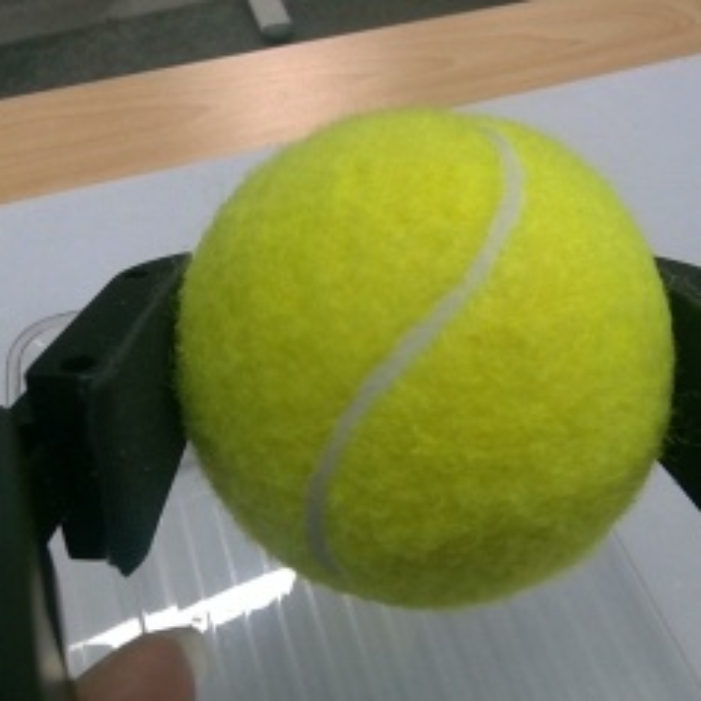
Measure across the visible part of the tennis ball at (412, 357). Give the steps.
True size ≈ 6.7 cm
Edges: (178, 357), (672, 357)
Apparent size = 672 − 178 = 494 px
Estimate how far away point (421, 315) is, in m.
0.072
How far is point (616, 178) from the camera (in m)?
0.296
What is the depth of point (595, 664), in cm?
19.1
